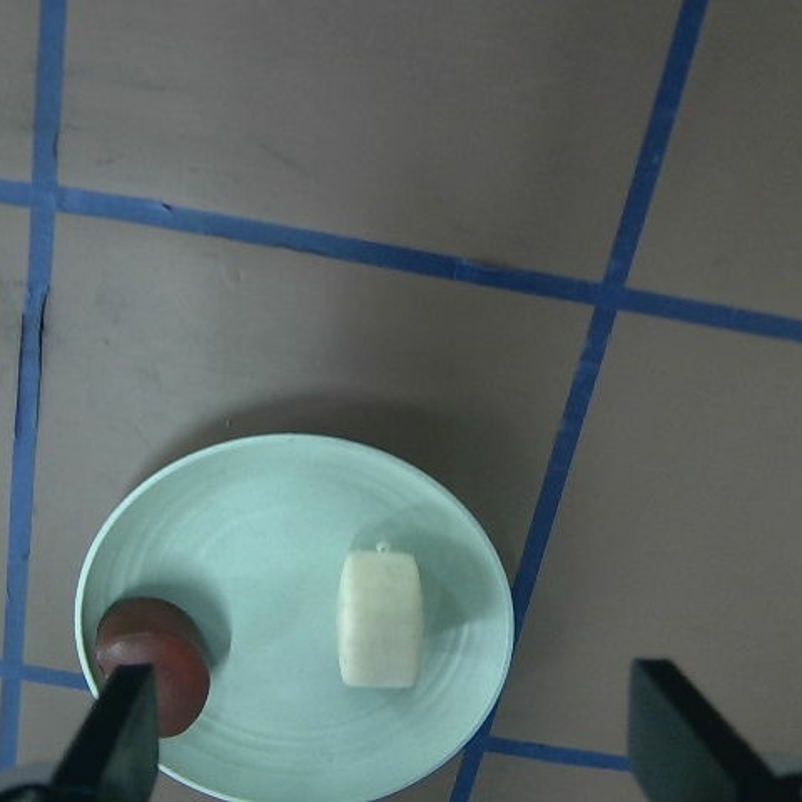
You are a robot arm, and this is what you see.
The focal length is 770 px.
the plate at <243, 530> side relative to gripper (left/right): Left.
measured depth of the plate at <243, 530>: 36.1 cm.
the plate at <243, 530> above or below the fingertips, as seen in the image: Above.
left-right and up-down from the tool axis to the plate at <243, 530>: 5.2 cm left and 2.3 cm down.
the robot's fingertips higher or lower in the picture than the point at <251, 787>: Higher.
